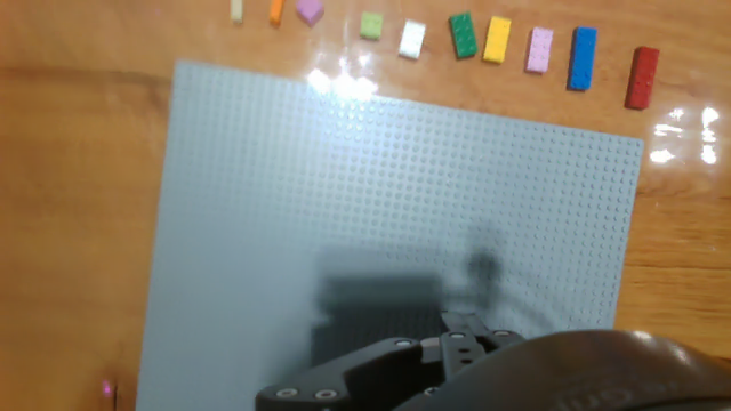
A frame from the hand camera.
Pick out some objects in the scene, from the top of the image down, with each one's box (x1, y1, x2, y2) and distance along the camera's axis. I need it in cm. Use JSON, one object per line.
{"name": "dark green lego brick", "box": [450, 13, 477, 58], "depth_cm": 40.8}
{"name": "lime green lego brick", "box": [360, 13, 384, 40], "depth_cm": 40.5}
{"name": "yellow lego brick", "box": [483, 17, 512, 63], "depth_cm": 40.9}
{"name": "white lego brick", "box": [399, 21, 426, 59], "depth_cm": 40.7}
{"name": "blue lego brick", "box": [569, 26, 597, 90], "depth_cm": 41.4}
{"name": "pink lego brick", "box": [525, 27, 553, 73], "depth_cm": 41.4}
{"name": "red lego brick", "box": [625, 47, 660, 110], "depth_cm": 41.8}
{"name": "gray lego baseplate", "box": [137, 63, 643, 411], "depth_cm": 41.5}

